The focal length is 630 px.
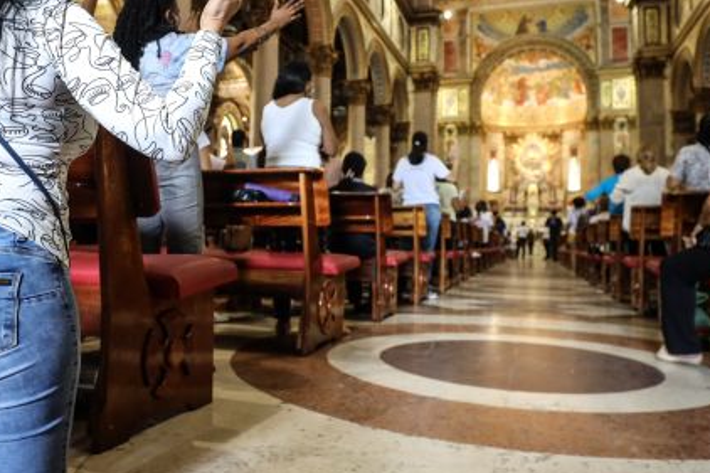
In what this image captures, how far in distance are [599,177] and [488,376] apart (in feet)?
67.2

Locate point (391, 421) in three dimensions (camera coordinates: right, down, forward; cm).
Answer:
(12, 64, 227)

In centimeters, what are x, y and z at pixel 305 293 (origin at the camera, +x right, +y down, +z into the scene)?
(-28, 30, 336)

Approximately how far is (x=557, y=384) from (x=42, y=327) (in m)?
2.45

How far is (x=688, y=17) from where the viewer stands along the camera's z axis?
16.5 meters

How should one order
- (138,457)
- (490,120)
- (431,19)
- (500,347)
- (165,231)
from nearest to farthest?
1. (138,457)
2. (165,231)
3. (500,347)
4. (431,19)
5. (490,120)

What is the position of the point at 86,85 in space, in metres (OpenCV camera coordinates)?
(-0.46, -0.26, 1.04)

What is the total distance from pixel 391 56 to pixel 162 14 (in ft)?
54.8

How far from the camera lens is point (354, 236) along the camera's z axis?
4763 mm

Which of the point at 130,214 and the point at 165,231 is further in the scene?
the point at 165,231

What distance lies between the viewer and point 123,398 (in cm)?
191

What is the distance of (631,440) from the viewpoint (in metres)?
2.19

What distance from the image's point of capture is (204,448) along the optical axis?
191 centimetres

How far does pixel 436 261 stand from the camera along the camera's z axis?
847cm

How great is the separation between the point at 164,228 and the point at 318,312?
3.62 ft

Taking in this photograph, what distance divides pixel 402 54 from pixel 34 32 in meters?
19.6

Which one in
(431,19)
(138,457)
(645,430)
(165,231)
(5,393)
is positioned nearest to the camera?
(5,393)

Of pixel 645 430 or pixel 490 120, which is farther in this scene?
pixel 490 120

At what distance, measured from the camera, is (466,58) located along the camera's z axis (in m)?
23.1

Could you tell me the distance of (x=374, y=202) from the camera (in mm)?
4401

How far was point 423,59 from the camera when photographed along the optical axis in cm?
2074

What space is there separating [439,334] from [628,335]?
1.32m

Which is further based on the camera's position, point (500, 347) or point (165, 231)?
point (500, 347)
